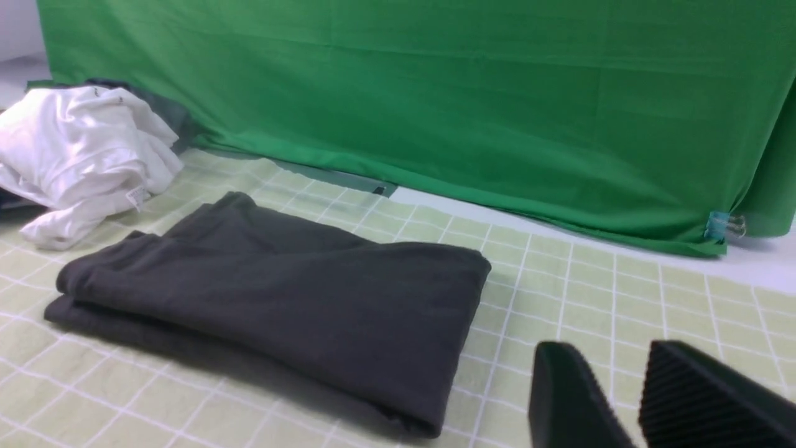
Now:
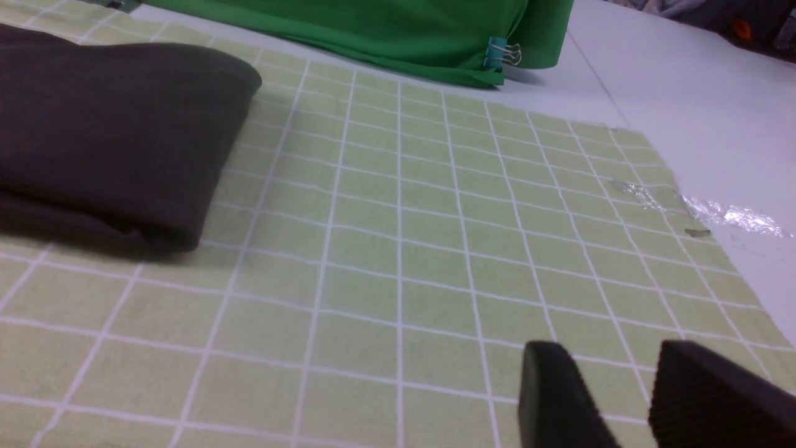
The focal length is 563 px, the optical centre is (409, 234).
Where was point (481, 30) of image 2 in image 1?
[700, 205]
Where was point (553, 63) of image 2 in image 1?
[784, 231]
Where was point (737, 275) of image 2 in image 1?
out of view
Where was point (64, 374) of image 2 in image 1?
out of view
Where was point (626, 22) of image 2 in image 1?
out of view
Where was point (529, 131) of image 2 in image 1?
[754, 312]
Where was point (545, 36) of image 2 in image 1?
[774, 206]
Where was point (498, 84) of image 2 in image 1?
[720, 253]
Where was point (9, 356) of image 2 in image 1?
out of view
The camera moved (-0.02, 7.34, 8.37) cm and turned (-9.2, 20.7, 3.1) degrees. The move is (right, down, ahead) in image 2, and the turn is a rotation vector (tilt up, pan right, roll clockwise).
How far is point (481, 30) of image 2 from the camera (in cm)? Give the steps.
In image 1: (700, 205)
Lens distortion: small
With the camera's turn undone = (700, 205) rotated by (9.2, -20.7, -3.1) degrees = (474, 111)
Shift in y = 111 - 30 = 81 px
Pixels from centre = 111 - 234 = -123 px
Depth = (focal length · move down - pixels from centre · move ahead) / shift = (563 · 7.34 - (-123) · 8.37) / 81 = (4132.42 - (-1029.51)) / 81 = 5161.93 / 81 = 63.7 cm
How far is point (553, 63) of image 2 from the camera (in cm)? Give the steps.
In image 1: (784, 231)
Lens distortion: small
With the camera's turn undone = (784, 231) rotated by (9.2, -20.7, -3.1) degrees = (539, 133)
Shift in y = 133 - 63 = 70 px
Pixels from centre = 133 - 234 = -101 px
Depth = (focal length · move down - pixels from centre · move ahead) / shift = (563 · 7.34 - (-101) · 8.37) / 70 = (4132.42 - (-845.37)) / 70 = 4977.79 / 70 = 71.1 cm
